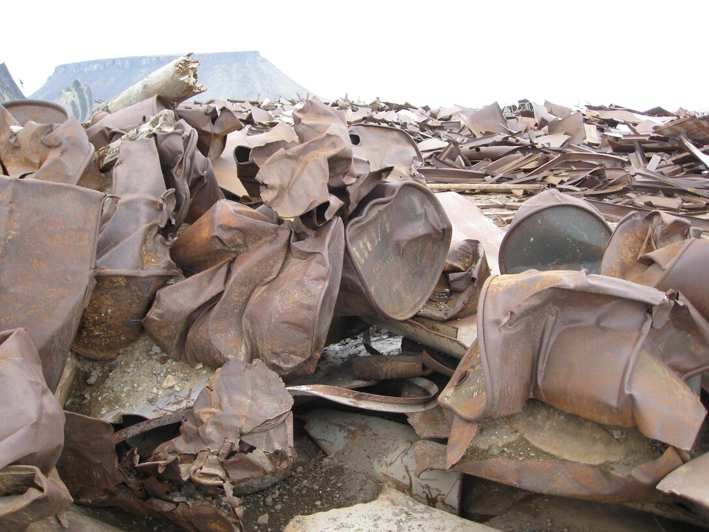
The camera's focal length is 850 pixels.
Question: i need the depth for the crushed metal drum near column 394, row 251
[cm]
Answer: 360 cm.

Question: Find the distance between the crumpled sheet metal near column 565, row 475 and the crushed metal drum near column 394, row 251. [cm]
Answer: 121 cm.

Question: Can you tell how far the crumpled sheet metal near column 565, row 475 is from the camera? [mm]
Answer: 2834 mm.

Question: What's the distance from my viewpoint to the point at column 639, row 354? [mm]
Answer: 2763 mm.

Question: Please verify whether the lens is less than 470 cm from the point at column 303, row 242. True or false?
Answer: True.

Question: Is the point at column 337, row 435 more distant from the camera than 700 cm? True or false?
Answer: False.

